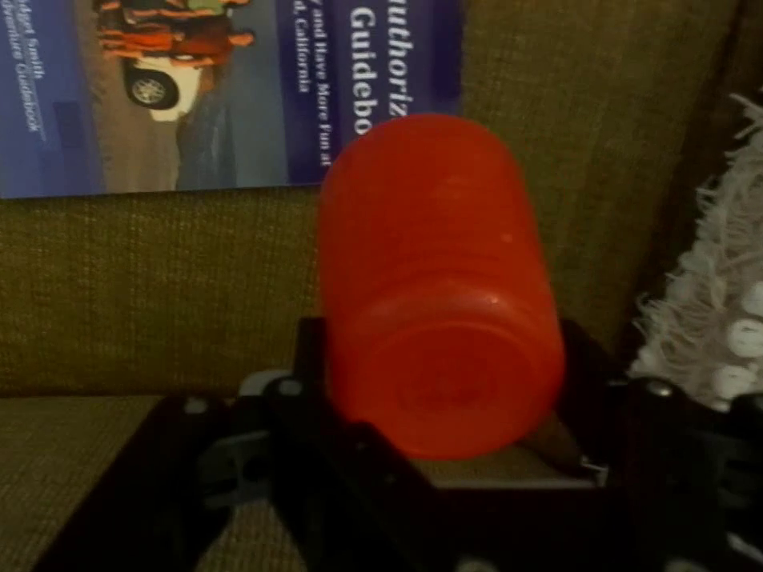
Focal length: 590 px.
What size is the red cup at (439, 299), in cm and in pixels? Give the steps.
Physical size ≈ 9.8 cm
Edges: (423, 115), (454, 458)
Apparent size = √((454 − 423)² + (458 − 115)²) = 344 px
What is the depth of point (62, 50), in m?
0.28
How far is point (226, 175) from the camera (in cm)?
30.6
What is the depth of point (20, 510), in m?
0.25
